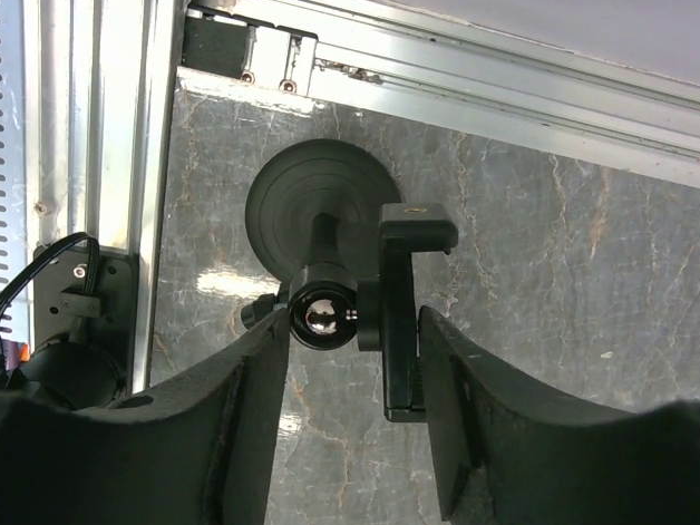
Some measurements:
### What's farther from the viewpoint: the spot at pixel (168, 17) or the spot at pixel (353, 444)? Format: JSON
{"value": "spot at pixel (353, 444)"}

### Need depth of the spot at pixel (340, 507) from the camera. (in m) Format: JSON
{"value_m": 0.408}

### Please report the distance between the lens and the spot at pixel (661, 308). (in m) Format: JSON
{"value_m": 0.355}

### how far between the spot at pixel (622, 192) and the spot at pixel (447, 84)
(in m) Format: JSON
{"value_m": 0.157}

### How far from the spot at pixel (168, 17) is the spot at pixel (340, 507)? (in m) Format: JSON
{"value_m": 0.423}

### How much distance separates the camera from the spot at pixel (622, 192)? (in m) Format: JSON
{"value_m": 0.324}

